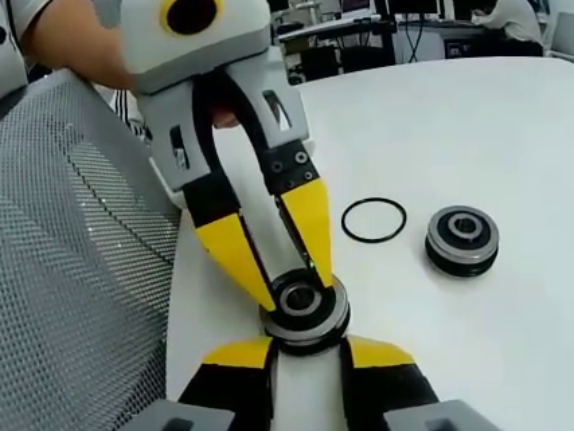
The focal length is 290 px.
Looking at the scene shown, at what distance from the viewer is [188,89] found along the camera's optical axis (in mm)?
136

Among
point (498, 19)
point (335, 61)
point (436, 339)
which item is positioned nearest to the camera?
point (436, 339)

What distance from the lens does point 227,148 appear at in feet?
1.14

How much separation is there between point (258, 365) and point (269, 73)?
137mm

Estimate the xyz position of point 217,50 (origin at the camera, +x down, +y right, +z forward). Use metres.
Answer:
(-0.081, -0.035, 0.121)

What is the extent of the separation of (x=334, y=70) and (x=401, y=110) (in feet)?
10.02

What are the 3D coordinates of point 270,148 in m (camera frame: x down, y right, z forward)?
(-0.031, -0.008, 0.131)

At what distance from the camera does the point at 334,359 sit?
117mm

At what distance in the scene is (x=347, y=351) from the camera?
0.10 metres

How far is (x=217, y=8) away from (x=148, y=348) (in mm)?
211

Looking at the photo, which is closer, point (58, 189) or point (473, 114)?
point (58, 189)

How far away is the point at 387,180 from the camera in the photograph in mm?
214

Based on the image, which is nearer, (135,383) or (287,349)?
(287,349)

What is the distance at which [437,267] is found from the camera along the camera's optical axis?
5.50 inches

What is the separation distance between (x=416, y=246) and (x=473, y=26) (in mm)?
2132

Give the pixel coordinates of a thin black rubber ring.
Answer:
(375, 236)

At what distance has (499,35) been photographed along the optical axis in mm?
1226

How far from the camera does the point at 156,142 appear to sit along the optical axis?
132 millimetres
